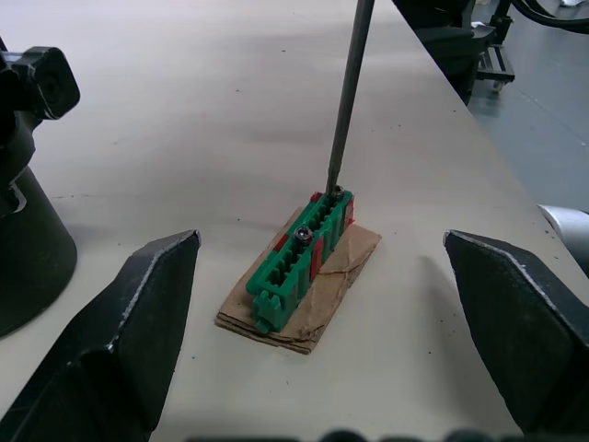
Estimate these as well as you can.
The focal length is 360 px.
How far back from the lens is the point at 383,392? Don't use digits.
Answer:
eighty-four millimetres
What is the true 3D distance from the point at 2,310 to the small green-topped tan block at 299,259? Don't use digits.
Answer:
seventy-eight millimetres
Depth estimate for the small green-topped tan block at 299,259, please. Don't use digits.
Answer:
ninety-five millimetres
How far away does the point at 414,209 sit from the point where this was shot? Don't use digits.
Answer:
one hundred thirty millimetres
